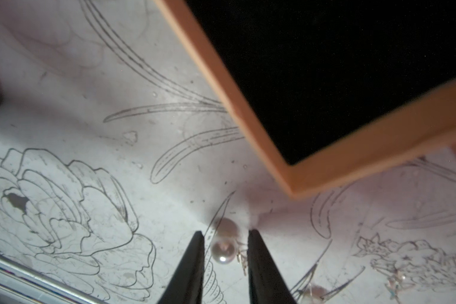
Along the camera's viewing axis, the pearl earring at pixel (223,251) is 10.5 cm out.
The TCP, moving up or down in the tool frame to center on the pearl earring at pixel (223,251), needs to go 1.2 cm down.
